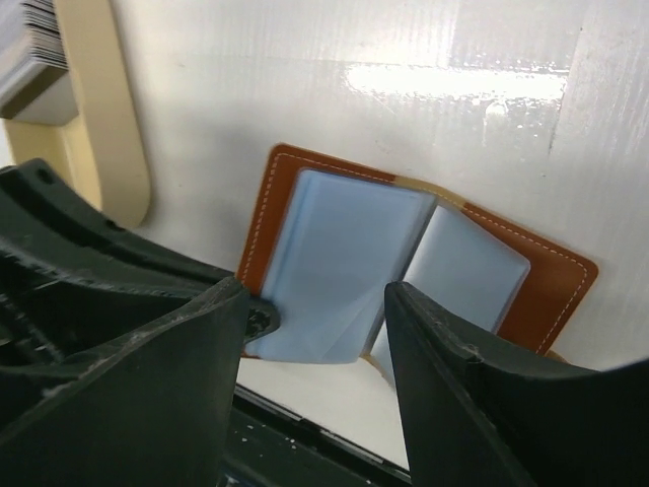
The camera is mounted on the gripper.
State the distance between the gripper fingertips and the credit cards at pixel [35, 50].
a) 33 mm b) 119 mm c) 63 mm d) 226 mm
d) 226 mm
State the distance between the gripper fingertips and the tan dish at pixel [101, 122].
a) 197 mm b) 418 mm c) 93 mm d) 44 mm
a) 197 mm
